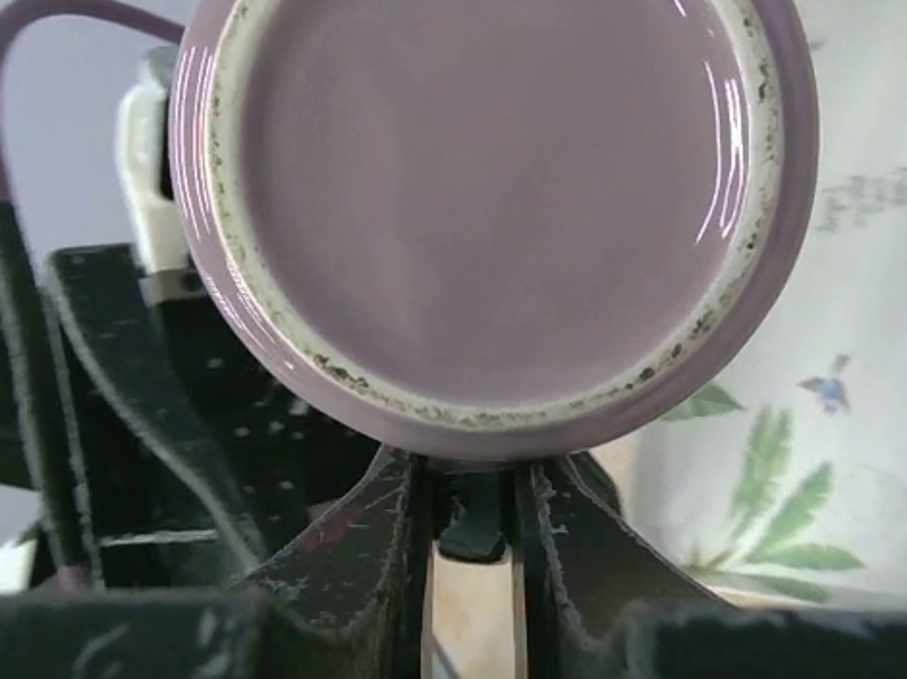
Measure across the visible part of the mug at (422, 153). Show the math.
Physical span ≈ 7.8 cm
Opposite edges: (172, 153), (815, 153)
Apparent span = 815 - 172 = 643 px
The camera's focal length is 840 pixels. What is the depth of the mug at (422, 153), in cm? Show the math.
Depth = focal length × physical span / apparent span = 840 × 7.8 / 643 = 10.2 cm
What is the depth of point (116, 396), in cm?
19.9
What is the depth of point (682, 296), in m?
0.104
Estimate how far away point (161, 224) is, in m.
0.245
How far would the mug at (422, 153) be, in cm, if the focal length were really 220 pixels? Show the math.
Depth = focal length × physical span / apparent span = 220 × 7.8 / 643 = 2.7 cm
